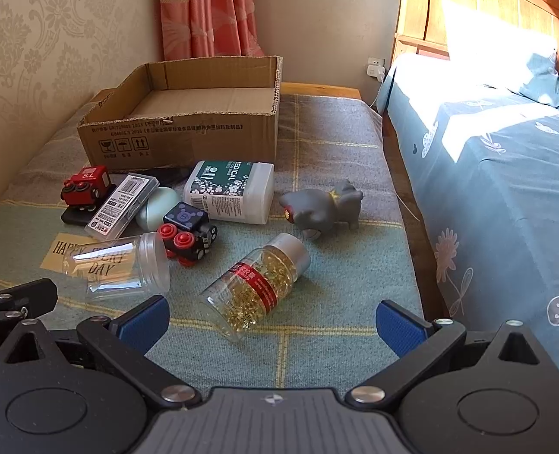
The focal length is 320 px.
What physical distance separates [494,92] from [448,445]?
4.537 ft

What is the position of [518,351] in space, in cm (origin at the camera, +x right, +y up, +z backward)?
(6.9, -3.6, -6.9)

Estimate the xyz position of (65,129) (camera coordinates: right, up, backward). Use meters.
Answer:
(-0.388, 0.178, -0.470)

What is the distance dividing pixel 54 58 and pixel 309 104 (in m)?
0.495

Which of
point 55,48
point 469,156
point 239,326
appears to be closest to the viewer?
point 239,326

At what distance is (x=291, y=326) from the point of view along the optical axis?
253 millimetres

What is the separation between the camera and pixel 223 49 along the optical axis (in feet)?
3.505

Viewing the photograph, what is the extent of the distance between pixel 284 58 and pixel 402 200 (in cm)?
88.8

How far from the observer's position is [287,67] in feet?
4.807

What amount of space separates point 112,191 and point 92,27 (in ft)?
1.626

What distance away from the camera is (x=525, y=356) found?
6.5 cm

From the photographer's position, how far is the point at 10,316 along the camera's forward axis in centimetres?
9.1

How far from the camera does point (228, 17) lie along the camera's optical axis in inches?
38.34

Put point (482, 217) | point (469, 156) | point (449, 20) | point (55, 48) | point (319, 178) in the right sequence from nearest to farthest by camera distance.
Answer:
1. point (319, 178)
2. point (55, 48)
3. point (482, 217)
4. point (469, 156)
5. point (449, 20)

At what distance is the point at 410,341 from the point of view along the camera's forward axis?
101 mm

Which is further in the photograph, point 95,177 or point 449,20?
point 449,20

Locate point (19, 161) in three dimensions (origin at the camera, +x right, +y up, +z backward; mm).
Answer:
(-433, 109, -399)

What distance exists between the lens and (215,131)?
34.7 cm

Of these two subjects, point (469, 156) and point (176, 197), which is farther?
point (469, 156)

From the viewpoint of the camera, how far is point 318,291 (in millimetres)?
278

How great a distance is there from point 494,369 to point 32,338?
0.122 m

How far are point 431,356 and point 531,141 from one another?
1.035m
